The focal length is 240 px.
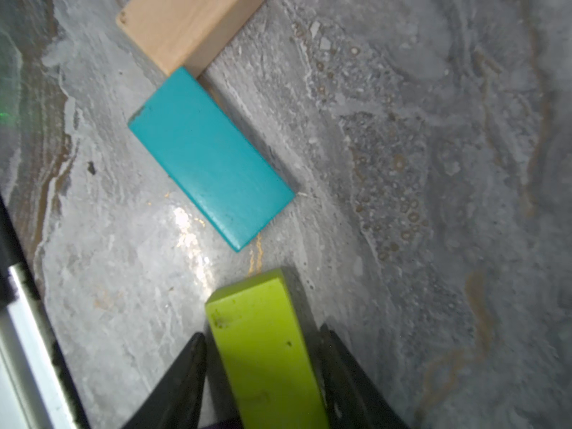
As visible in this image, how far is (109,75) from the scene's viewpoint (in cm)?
9.1

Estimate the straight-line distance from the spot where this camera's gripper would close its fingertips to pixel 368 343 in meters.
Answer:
0.040

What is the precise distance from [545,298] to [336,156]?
3.76 inches

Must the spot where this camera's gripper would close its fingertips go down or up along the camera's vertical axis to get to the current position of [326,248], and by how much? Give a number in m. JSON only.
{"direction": "up", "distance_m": 0.036}

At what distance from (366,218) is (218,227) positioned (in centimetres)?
5.8

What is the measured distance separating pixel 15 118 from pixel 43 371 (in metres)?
0.100

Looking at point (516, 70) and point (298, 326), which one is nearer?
point (298, 326)

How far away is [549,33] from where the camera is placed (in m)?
0.101

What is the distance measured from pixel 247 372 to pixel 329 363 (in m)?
0.028

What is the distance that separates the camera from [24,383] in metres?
0.092

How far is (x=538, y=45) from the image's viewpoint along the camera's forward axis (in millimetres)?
100

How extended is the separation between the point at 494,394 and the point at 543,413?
0.064 feet

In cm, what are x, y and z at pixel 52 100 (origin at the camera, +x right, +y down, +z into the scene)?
(-9.7, -4.4, 9.0)

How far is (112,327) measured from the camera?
0.094 metres

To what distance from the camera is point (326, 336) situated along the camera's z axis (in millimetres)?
96

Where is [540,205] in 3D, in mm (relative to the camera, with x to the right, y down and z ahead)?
(98, -3, 102)

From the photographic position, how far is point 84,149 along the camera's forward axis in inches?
3.60

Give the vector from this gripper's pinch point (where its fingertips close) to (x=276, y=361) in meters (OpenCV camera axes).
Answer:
(0.004, -0.004, -0.016)

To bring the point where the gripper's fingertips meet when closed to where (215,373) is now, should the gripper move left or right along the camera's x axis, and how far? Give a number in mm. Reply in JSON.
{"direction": "left", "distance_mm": 20}

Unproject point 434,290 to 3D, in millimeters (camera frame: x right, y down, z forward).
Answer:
(58, 28, 100)

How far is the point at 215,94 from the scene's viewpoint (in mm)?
94

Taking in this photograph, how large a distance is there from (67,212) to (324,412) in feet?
0.396

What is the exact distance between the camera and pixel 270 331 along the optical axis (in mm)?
79
